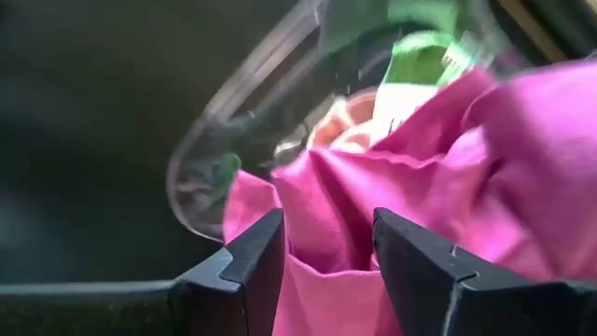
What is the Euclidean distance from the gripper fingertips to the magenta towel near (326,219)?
~1.2 in
